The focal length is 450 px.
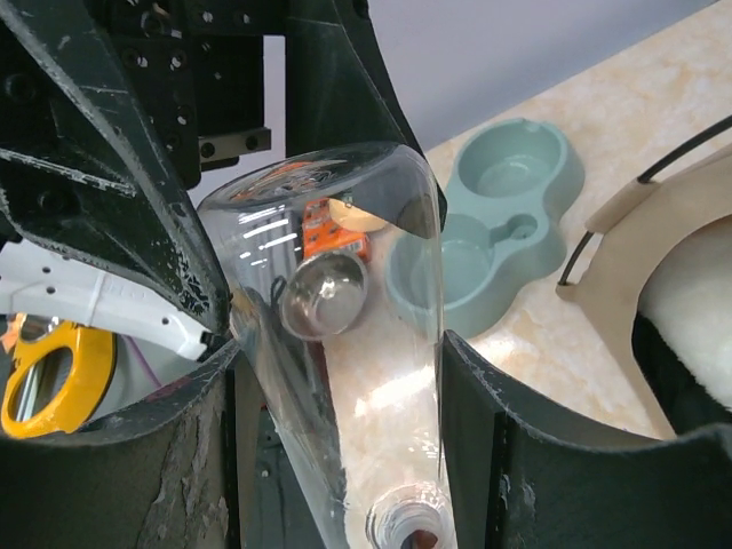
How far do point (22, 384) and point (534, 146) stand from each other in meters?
0.888

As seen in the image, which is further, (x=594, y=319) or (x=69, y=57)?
(x=594, y=319)

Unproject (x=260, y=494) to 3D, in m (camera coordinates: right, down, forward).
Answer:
(-0.123, 0.251, 0.517)

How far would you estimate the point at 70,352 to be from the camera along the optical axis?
29.60 inches

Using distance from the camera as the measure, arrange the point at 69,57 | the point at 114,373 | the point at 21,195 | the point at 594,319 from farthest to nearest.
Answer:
the point at 114,373 → the point at 594,319 → the point at 21,195 → the point at 69,57

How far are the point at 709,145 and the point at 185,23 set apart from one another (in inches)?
22.22

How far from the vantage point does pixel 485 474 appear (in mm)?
88

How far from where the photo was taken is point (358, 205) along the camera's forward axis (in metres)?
0.112

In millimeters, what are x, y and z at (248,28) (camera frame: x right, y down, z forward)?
(-41, -87, 154)

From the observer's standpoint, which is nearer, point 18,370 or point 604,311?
point 604,311

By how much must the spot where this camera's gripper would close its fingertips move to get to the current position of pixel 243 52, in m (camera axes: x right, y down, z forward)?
(-0.042, -0.104, 0.017)

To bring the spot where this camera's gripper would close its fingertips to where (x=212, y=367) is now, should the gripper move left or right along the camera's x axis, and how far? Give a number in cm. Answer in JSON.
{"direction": "left", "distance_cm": 3.3}

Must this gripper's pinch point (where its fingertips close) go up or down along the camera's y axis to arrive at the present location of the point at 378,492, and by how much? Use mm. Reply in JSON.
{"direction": "down", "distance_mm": 47}

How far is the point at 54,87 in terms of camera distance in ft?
0.364

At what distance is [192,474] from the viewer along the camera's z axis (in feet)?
0.243

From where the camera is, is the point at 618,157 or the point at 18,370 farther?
the point at 18,370

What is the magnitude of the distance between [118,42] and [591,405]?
0.452 meters

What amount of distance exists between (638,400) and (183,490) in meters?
0.446

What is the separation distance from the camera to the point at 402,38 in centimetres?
60.0

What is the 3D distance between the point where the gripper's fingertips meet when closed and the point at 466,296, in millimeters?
344

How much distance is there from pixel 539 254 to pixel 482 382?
0.419m

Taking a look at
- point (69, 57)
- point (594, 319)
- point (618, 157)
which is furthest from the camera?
point (618, 157)

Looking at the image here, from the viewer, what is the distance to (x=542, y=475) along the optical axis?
0.062m

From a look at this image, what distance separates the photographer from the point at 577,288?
1.469 feet

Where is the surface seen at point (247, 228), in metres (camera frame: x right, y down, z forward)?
(-0.029, -0.012, 0.109)

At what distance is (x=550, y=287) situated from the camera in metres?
0.495

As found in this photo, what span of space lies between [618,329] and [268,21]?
14.33 inches
